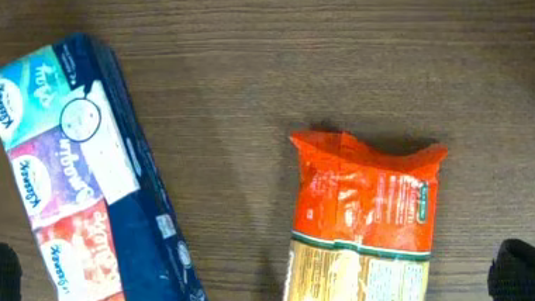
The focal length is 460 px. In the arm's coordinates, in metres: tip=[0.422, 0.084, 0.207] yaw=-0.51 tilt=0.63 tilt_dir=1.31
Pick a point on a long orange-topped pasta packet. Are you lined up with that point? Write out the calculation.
Long orange-topped pasta packet: pixel (366, 208)
Where the gripper would land if lowered straight down: (320, 207)
Gap right in the image ~ 0.026 m
Gap up in the image ~ 0.000 m
Image right, in the arm's axes = (cos(yaw), sin(yaw)) = (cos(-0.51), sin(-0.51)) = (0.873, -0.488)
Image up, in the arm's axes = (-sin(yaw), cos(yaw)) = (0.488, 0.873)
Move = gap right * image right + gap up * image up = 0.026 * (0.873, -0.488) + 0.000 * (0.488, 0.873) = (0.023, -0.013) m
Goal = tip + move = (0.422, 0.084) + (0.023, -0.013) = (0.445, 0.071) m
Length of the move = sqrt(0.023**2 + (-0.013)**2) = 0.026 m
Lined up (within 0.02 m)? 0.026 >= 0.02, so no
